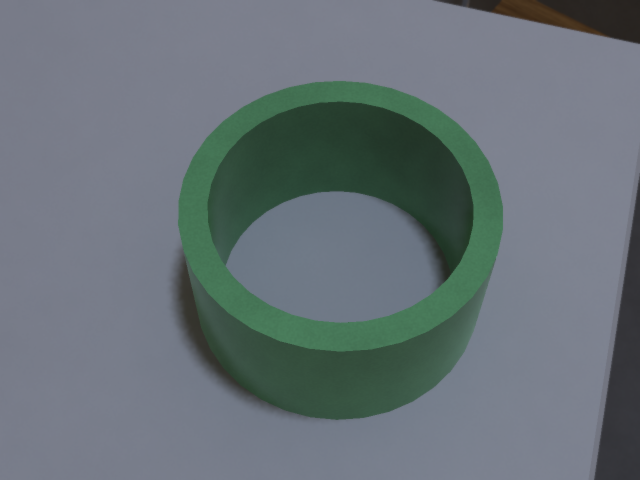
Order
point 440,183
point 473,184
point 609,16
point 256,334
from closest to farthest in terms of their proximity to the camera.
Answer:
point 256,334, point 473,184, point 440,183, point 609,16

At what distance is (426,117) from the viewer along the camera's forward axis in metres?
0.288

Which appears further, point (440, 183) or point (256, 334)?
point (440, 183)

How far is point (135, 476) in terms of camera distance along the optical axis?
0.912ft

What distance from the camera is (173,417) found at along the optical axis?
11.33 inches

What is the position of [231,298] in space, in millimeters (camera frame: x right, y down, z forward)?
(-24, 16, 255)

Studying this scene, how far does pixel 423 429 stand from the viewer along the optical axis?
0.286 metres

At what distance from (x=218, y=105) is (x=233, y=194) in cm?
6.5

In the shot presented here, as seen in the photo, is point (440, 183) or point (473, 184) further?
point (440, 183)

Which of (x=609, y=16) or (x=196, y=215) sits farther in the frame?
(x=609, y=16)

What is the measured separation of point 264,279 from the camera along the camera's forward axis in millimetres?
313

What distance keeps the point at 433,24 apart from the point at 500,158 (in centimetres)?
6.9

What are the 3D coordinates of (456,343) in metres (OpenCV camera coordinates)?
(0.040, 0.030, 0.277)

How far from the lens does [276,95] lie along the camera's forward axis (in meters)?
0.293

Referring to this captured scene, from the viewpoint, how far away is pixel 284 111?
28.9 cm

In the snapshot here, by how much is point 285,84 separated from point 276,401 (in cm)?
12.9

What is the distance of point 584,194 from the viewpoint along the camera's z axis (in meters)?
0.332

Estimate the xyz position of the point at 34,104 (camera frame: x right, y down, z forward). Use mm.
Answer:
(-106, -50, 353)

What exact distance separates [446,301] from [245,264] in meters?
0.086

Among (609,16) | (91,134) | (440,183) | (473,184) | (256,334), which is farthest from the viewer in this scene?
(609,16)

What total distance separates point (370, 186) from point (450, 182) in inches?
1.67

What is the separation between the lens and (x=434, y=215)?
0.313 metres

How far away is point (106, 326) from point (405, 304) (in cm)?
9.7
